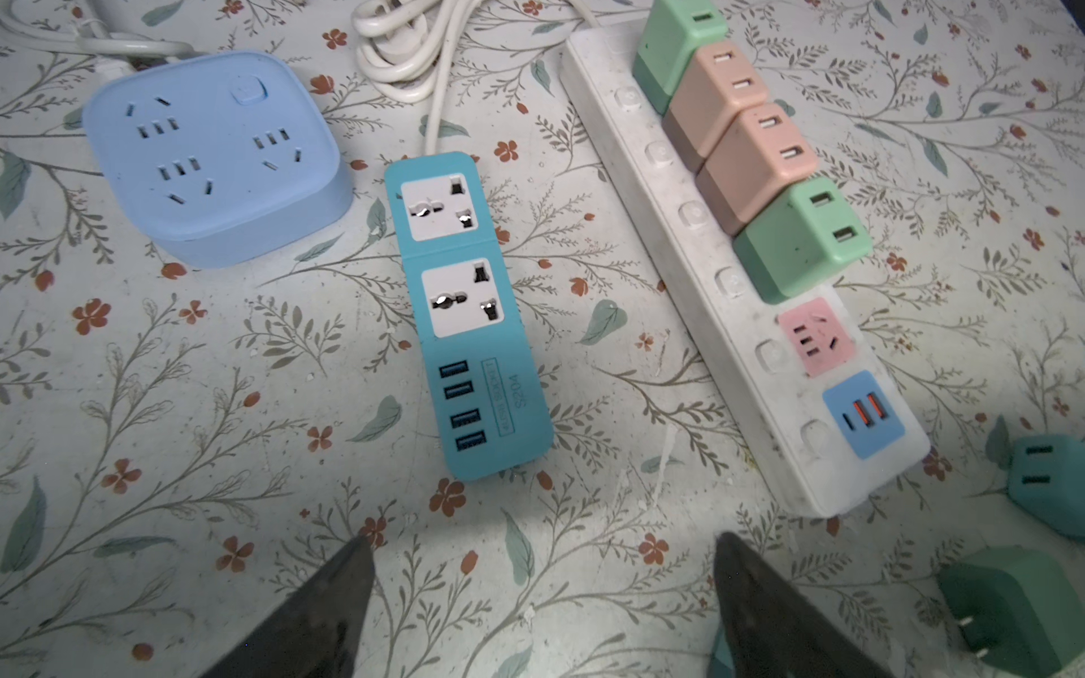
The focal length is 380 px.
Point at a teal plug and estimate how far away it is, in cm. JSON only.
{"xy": [804, 238], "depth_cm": 17.3}
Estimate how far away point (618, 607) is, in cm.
18.1
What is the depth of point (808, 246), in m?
0.172
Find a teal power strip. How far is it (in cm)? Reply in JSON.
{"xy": [495, 427], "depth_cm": 16.9}
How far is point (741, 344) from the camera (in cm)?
19.8
